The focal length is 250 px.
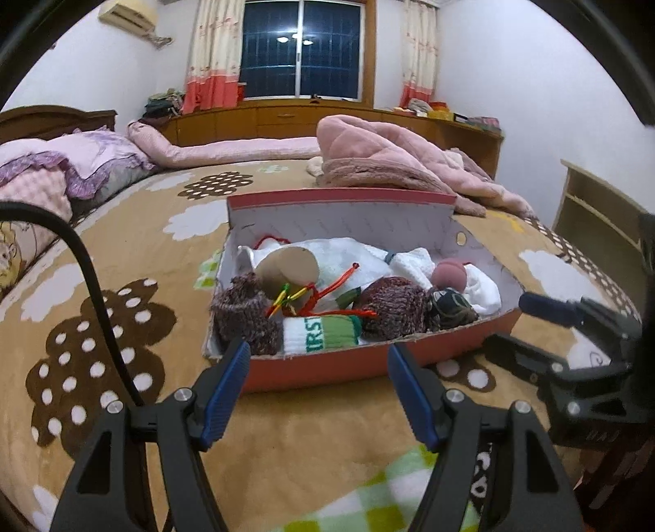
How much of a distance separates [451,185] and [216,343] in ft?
2.079

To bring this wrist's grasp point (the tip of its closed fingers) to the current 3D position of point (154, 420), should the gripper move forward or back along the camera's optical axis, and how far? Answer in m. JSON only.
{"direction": "back", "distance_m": 0.068}

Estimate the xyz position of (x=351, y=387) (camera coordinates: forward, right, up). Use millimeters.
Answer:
(173, 26, -80)

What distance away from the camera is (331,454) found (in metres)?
0.131

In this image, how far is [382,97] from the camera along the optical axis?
6.978 ft

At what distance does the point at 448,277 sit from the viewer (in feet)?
0.718

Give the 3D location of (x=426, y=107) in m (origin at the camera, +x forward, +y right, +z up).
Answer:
(1.913, 1.109, 1.740)

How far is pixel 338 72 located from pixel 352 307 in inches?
118.95

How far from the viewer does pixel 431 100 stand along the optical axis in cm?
208.0

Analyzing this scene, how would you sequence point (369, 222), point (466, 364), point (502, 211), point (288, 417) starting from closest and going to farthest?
point (288, 417) < point (466, 364) < point (369, 222) < point (502, 211)

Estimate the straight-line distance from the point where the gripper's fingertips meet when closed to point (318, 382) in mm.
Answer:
52

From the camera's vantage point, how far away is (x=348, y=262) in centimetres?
22.5

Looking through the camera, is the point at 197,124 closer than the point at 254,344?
No

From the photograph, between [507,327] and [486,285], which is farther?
[486,285]

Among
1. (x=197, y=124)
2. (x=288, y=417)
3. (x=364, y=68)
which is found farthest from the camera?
(x=364, y=68)

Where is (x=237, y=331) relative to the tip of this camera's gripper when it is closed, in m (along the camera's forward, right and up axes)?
(0.023, -0.051, 0.002)

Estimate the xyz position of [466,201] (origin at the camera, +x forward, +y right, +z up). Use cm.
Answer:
(49.5, 35.5, 18.7)

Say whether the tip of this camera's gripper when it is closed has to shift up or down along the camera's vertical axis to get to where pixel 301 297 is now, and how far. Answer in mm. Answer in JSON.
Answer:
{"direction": "up", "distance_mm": 21}

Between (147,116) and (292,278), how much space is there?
2.614m

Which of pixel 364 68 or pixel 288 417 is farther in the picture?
pixel 364 68

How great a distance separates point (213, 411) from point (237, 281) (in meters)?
0.100

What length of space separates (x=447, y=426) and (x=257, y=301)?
0.128 meters

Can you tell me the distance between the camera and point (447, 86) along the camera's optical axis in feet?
5.879

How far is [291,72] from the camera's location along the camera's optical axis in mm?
2027

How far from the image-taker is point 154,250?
0.349m

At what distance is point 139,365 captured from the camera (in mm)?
174

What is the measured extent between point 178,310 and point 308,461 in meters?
0.194
